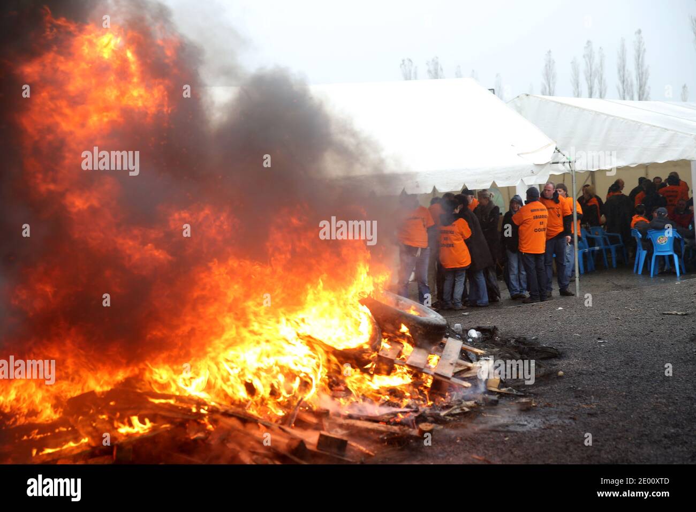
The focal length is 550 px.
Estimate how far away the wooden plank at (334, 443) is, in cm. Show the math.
Edge pixels: (317, 440), (346, 448)
True size ≈ 25.0 cm
Size in the image = √((346 - 317)² + (448 - 440)²) = 30 px
Depth = focal length · true size / size in the image = 550 · 25.0 / 30 = 458.3 cm
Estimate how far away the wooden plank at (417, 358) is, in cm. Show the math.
Edge pixels: (407, 357), (427, 363)
True size ≈ 22.7 cm
Size in the image = √((427 - 407)² + (363 - 357)²) = 21 px
Depth = focal length · true size / size in the image = 550 · 22.7 / 21 = 594.5 cm
